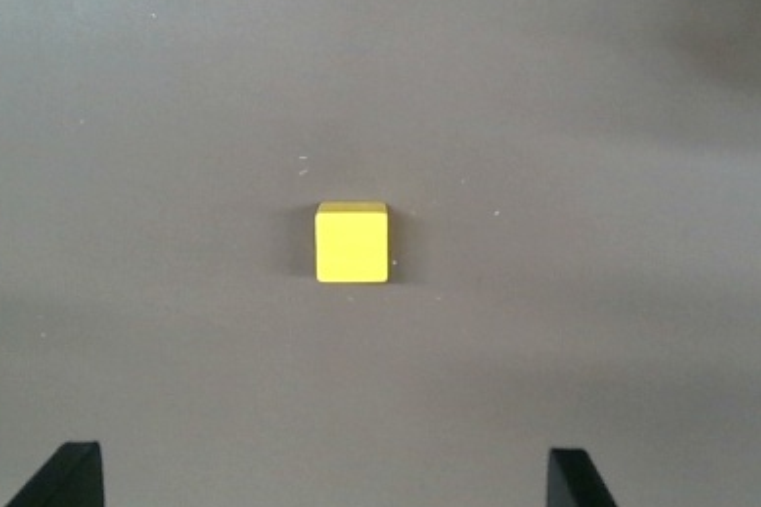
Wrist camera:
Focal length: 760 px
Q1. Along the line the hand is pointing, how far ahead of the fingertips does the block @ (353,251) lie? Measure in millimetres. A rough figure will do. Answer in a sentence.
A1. It's 361 millimetres.

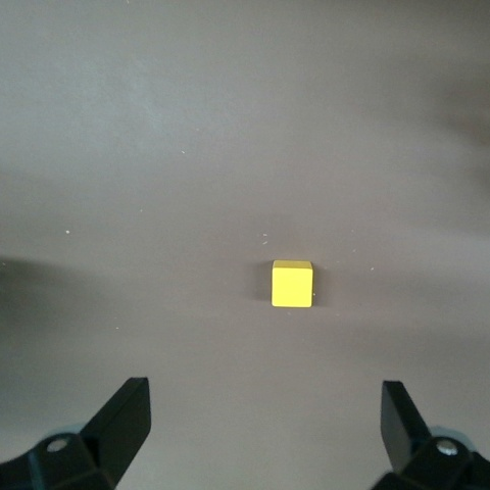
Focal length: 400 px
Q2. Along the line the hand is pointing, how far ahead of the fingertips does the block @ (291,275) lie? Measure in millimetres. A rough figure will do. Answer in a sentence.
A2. It's 324 millimetres.

